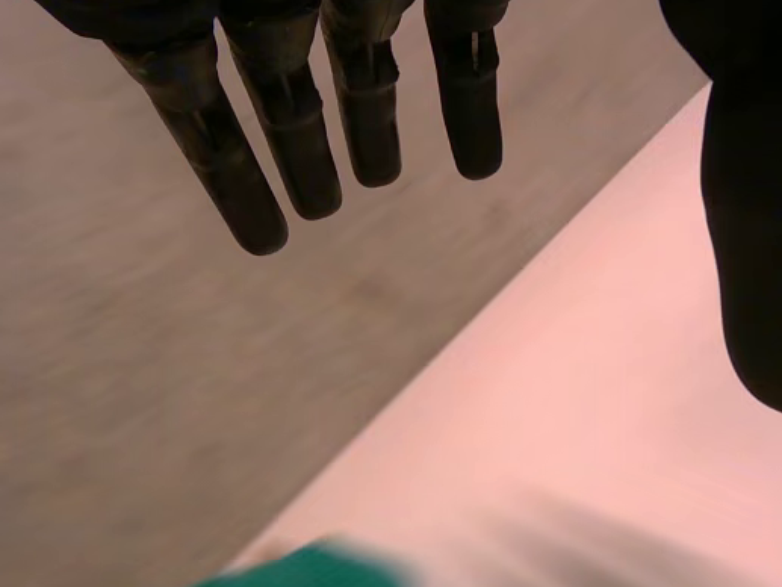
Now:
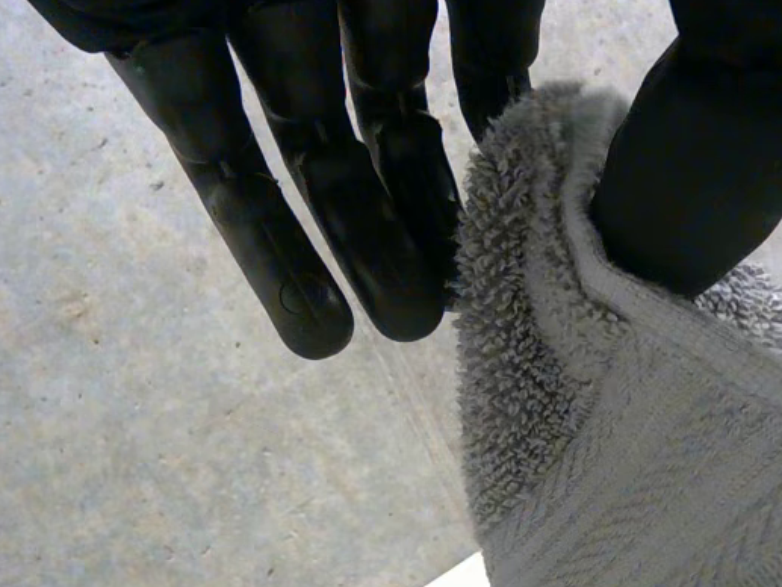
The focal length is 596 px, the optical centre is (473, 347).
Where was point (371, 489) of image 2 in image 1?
[281, 352]
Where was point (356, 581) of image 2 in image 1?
[292, 443]
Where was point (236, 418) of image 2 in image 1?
[113, 312]
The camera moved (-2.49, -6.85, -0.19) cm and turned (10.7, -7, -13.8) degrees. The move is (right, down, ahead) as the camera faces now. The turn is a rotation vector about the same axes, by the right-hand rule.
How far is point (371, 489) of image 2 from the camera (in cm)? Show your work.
Same point in image 1: (281, 352)
Lens distortion: small
With the camera's turn undone = (281, 352) rotated by (-10.7, 7, 13.8) degrees = (347, 425)
Parallax in y = 425 - 489 = -64 px
Pixels from centre = 425 - 347 = 78 px
Depth = (focal length × move down - pixels from centre × move ahead) / parallax = (596 × (-6.85) - 78 × (-0.19)) / (-64) = (-4082.6 - (-14.82)) / (-64) = -4067.78 / (-64) = 63.6 cm
